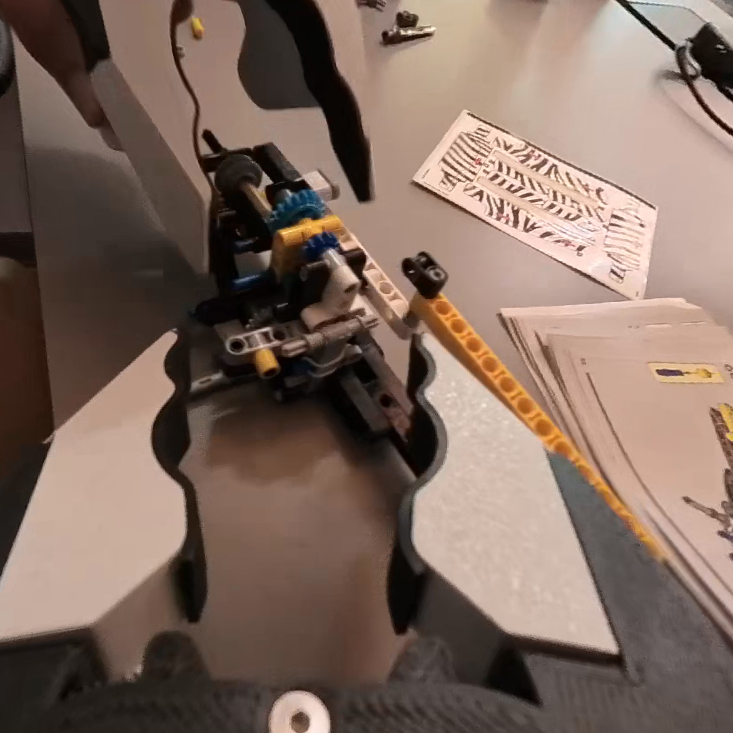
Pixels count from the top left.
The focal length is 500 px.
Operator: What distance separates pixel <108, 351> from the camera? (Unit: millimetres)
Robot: I'd say 183 mm.
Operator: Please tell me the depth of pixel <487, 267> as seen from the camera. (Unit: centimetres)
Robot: Maybe 28.1 cm.
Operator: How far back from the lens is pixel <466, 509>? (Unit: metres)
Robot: I'd estimate 0.081 m.
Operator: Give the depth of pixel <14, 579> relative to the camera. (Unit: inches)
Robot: 2.4 in or so.
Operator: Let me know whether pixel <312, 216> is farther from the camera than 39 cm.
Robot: No
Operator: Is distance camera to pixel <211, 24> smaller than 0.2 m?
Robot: No
